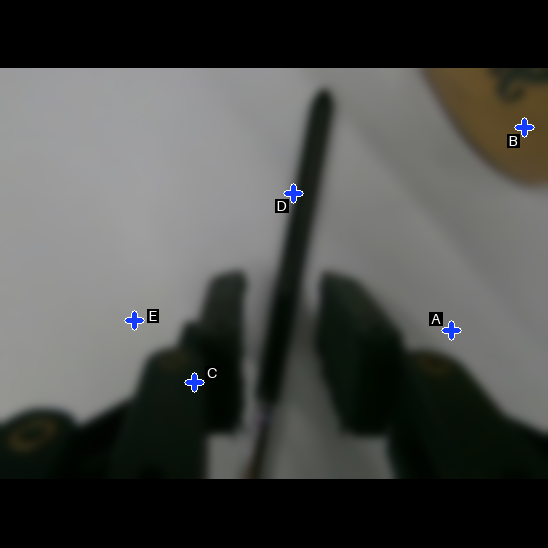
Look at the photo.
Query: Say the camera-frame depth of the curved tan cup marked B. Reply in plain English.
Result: The picture puts the curved tan cup marked B at a depth of 10.2 cm.
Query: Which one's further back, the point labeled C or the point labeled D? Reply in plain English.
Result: Of the two, the point labeled C and the point labeled D, the farther is the point labeled D.
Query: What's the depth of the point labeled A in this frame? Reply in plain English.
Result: The point labeled A appears at a camera distance of 11.5 cm.
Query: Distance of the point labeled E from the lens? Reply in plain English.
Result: The scene depth at the point labeled E is 11.5 cm.
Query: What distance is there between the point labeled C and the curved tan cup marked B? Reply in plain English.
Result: The point labeled C and the curved tan cup marked B are 10.5 cm apart.
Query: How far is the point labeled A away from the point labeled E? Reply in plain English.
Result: Going straight from the point labeled A to the point labeled E covers 9.7 cm.
